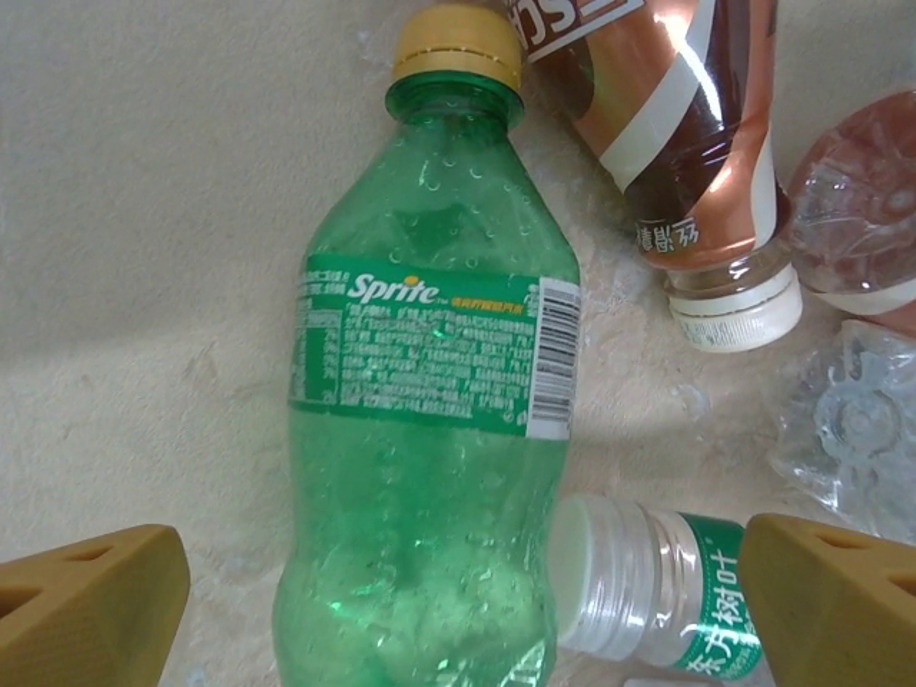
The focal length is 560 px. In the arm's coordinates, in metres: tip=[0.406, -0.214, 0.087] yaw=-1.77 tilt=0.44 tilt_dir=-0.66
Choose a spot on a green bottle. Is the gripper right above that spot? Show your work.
Green bottle: pixel (434, 385)
Where the gripper would land: (447, 523)
Error right in the image ≈ -0.002 m
Error up in the image ≈ 0.025 m
Image right, in the arm's axes = (cos(yaw), sin(yaw)) = (cos(-1.77), sin(-1.77)) = (-0.198, -0.980)
Image up, in the arm's axes = (-sin(yaw), cos(yaw)) = (0.980, -0.198)
Move = error right * image right + error up * image up = -0.002 * (-0.198, -0.980) + 0.025 * (0.980, -0.198) = (0.025, -0.003) m
Target = tip + move = (0.406, -0.214) + (0.025, -0.003) = (0.431, -0.217) m
Length of the move = sqrt(0.025^2 + (-0.003)^2) = 0.025 m
Lined up (within 0.02 m)? 0.025 >= 0.02, so no
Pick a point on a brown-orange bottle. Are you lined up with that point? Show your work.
Brown-orange bottle: pixel (663, 82)
Where the gripper would land: (447, 523)
Error right in the image ≈ 0.048 m
Error up in the image ≈ 0.086 m
Image right, in the arm's axes = (cos(yaw), sin(yaw)) = (cos(-1.77), sin(-1.77)) = (-0.198, -0.980)
Image up, in the arm's axes = (-sin(yaw), cos(yaw)) = (0.980, -0.198)
Move = error right * image right + error up * image up = 0.048 * (-0.198, -0.980) + 0.086 * (0.980, -0.198) = (0.075, -0.064) m
Target = tip + move = (0.406, -0.214) + (0.075, -0.064) = (0.481, -0.278) m
Length of the move = sqrt(0.075^2 + (-0.064)^2) = 0.099 m
Lined up (within 0.02 m)? 0.099 >= 0.02, so no
